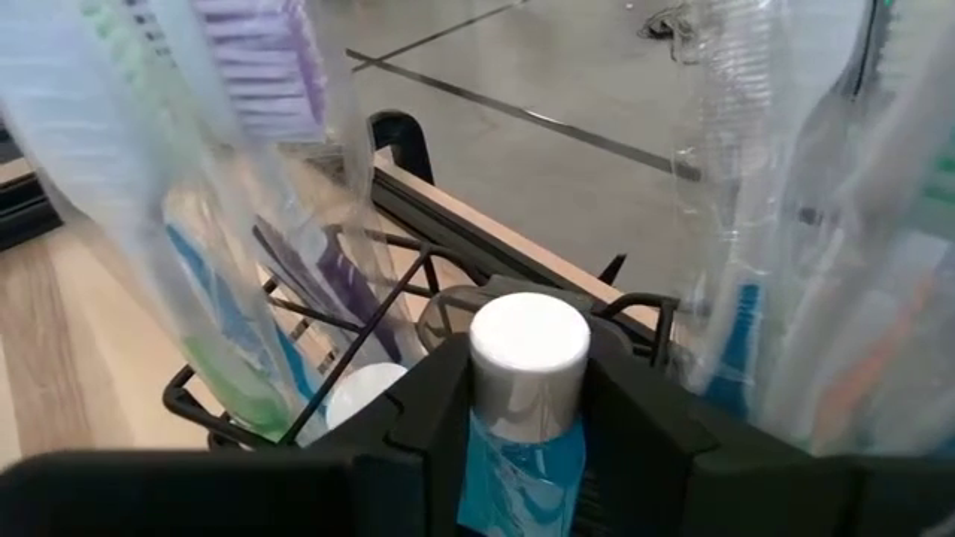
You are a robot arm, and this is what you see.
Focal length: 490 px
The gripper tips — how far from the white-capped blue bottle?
19 millimetres.
